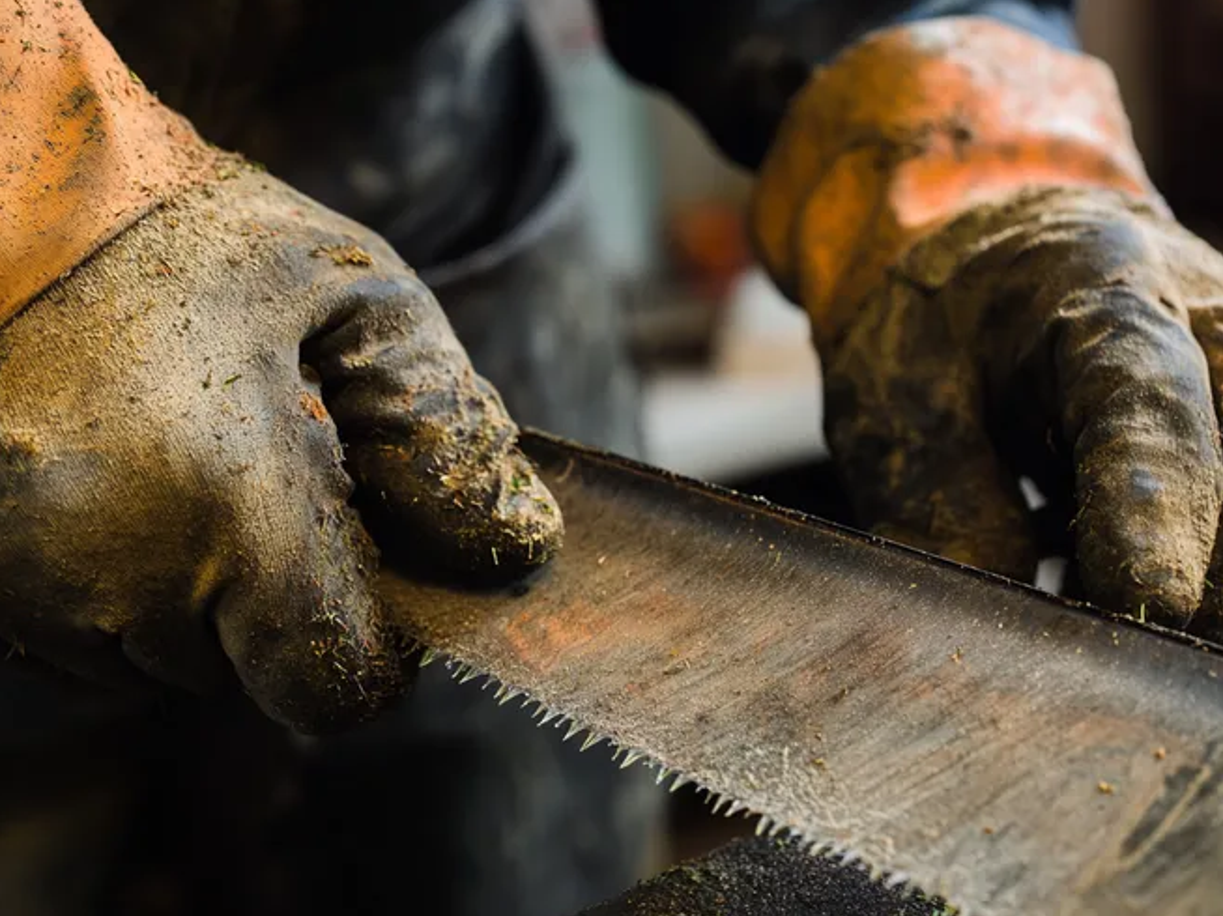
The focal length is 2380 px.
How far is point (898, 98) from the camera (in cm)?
64.8
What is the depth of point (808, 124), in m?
0.67
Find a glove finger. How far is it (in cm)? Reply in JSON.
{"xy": [1126, 423], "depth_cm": 53.0}
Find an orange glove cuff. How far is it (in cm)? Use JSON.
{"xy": [928, 150], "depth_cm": 63.8}
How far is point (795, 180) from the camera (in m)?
0.68
